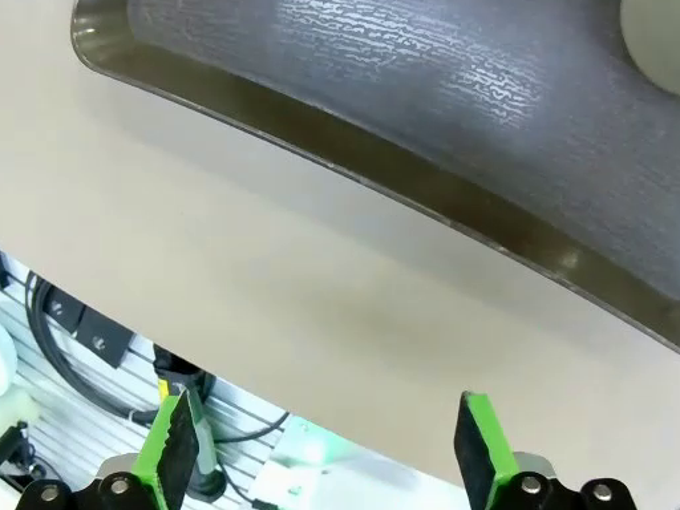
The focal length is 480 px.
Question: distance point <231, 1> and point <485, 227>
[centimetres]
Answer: Close to 16.1 cm.

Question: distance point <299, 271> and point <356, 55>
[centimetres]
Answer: Close to 11.5 cm.

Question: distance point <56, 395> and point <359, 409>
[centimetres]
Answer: Close to 46.2 cm.

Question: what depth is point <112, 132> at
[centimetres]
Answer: Close to 24.4 cm.

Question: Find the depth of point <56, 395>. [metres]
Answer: Approximately 0.533 m.

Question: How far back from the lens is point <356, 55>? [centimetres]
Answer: Looks like 21.0 cm.

